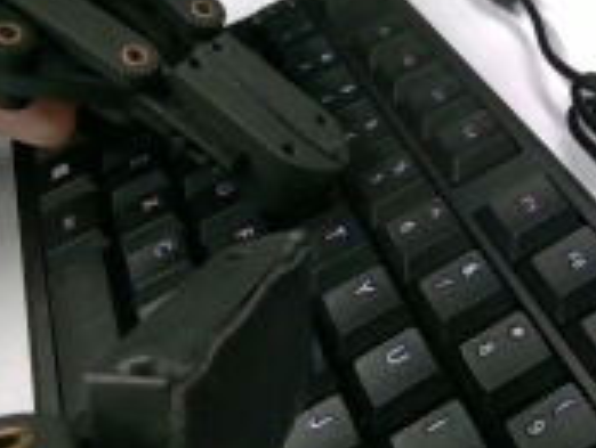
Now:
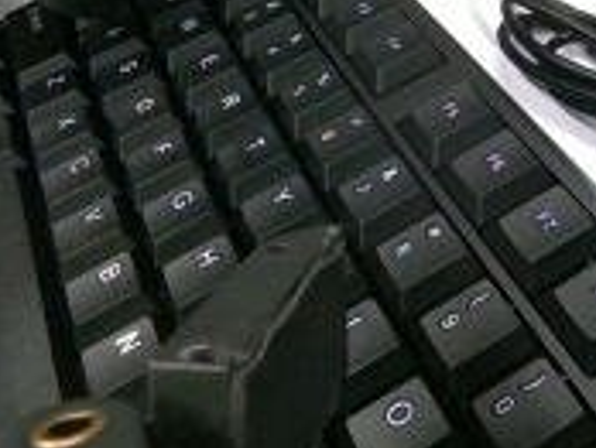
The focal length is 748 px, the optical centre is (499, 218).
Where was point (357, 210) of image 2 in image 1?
[439, 306]
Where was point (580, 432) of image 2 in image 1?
out of view
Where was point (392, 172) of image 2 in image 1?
[472, 267]
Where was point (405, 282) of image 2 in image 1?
[490, 383]
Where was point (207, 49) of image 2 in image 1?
hidden
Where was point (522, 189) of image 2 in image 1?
out of view
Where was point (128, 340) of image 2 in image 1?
hidden
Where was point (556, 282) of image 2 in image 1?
out of view
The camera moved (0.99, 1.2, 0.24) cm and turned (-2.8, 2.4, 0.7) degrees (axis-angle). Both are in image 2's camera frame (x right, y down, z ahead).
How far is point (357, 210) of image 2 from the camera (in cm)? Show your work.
In image 1: (439, 306)
Lens distortion: small
With the camera's turn undone = (439, 306) rotated by (2.8, -2.4, -0.7) degrees = (409, 270)
Shift in y = 270 - 210 = 60 px
Pixels from centre = 270 - 218 = 52 px
Depth = (focal length · move down - pixels from centre · move ahead) / shift = (748 · 1.2 - 52 · 0.24) / 60 = (897.6 - 12.48) / 60 = 885.12 / 60 = 14.8 cm
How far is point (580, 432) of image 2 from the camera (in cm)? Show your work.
In image 1: out of view, so can't triangulate
Estimated depth ≈ 11.5 cm
